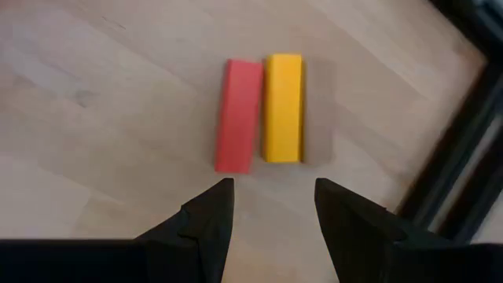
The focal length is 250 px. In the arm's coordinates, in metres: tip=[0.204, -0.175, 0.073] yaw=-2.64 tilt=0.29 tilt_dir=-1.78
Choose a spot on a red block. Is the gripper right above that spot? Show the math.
Red block: pixel (239, 115)
Spot straight below the gripper: (246, 153)
Error right in the image ≈ -0.005 m
Error up in the image ≈ 0.028 m
Image right, in the arm's axes = (cos(yaw), sin(yaw)) = (cos(-2.64), sin(-2.64)) = (-0.877, -0.481)
Image up, in the arm's axes = (-sin(yaw), cos(yaw)) = (0.481, -0.877)
Move = error right × image right + error up × image up = -0.005 × (-0.877, -0.481) + 0.028 × (0.481, -0.877) = (0.018, -0.022) m
Target = tip + move = (0.204, -0.175) + (0.018, -0.022) = (0.222, -0.197) m
Length of the move = √(0.018² + (-0.022)²) = 0.028 m
Lined up (within 0.02 m)? 0.028 ≥ 0.02, so no
